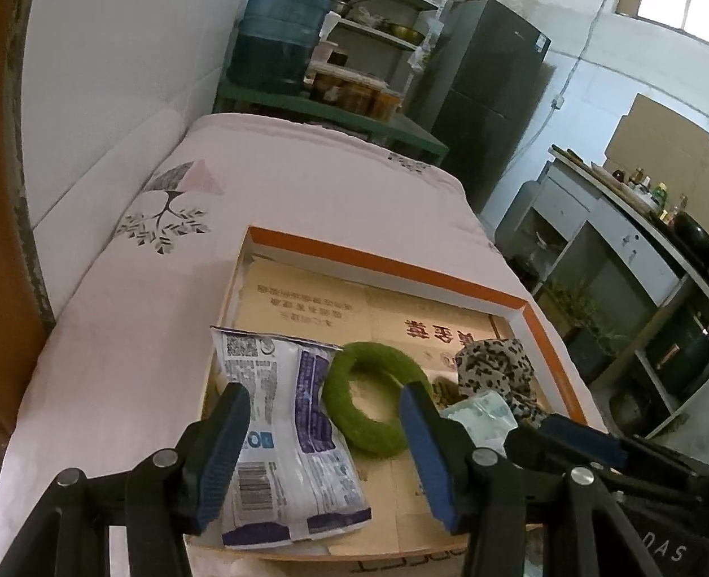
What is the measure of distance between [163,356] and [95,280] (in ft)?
0.299

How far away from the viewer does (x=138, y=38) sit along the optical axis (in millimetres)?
200

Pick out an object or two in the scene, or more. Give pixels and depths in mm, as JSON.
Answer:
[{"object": "snack bag", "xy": [283, 431], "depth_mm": 158}]

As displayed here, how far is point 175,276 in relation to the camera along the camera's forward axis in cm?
23.8

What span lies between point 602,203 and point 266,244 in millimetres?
1390

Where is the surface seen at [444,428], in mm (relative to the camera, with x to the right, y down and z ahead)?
(26, 39, 90)

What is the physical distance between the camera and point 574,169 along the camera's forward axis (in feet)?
3.987

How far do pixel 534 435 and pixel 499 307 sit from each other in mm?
233

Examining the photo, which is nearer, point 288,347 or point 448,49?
point 288,347

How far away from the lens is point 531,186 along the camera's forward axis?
1641 mm

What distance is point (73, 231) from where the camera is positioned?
0.615 ft

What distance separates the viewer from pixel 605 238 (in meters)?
1.089

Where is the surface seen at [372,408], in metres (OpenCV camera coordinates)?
(0.012, 0.076, 0.212)

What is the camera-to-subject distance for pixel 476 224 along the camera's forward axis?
59.0 cm

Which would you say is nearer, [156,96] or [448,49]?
[156,96]

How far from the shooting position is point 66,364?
0.494 feet

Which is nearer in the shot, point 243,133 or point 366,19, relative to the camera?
point 243,133

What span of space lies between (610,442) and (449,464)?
153mm
